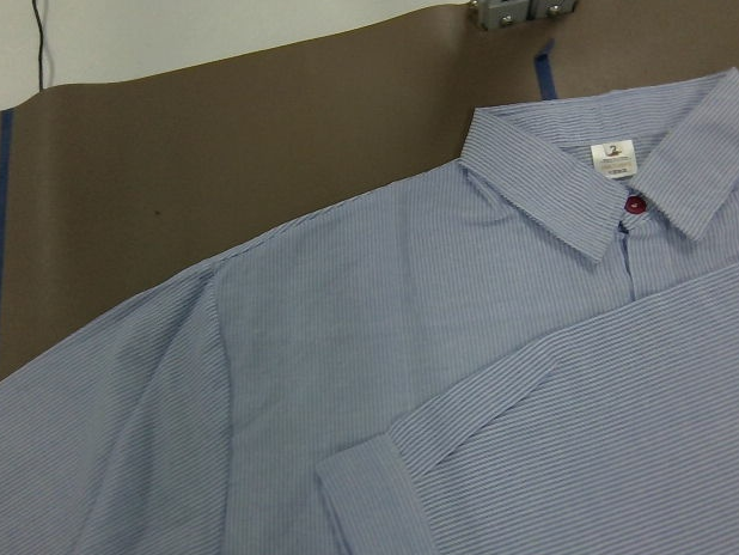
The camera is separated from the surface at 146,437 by 0.334 metres.
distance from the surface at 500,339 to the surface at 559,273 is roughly 0.054 metres
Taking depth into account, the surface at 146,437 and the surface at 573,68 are 0.363 metres apart.
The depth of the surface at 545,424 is 0.307 metres.
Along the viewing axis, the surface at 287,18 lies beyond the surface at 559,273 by 0.104 metres.
